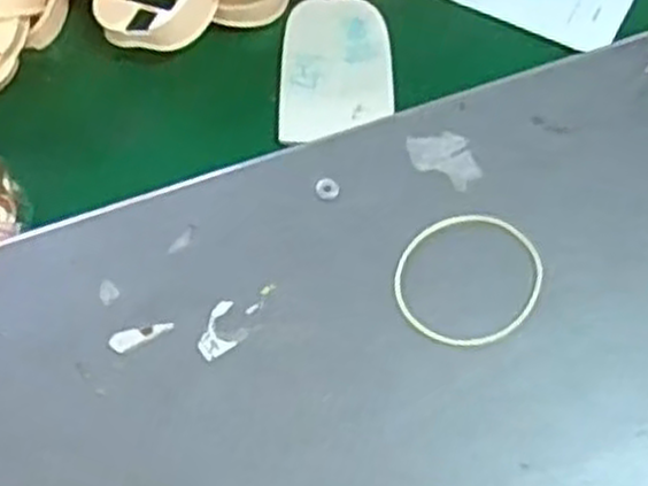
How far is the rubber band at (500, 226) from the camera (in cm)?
34.6
